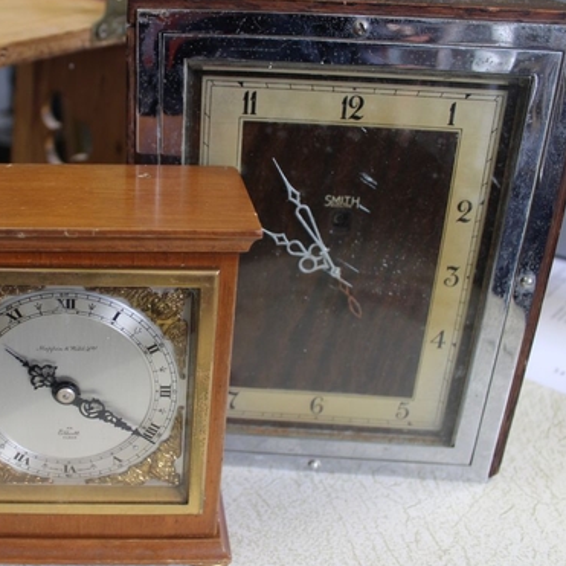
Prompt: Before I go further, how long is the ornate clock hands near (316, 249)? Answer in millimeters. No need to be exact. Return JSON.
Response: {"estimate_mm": 79}

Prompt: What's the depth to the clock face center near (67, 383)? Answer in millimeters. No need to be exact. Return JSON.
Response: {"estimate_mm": 519}

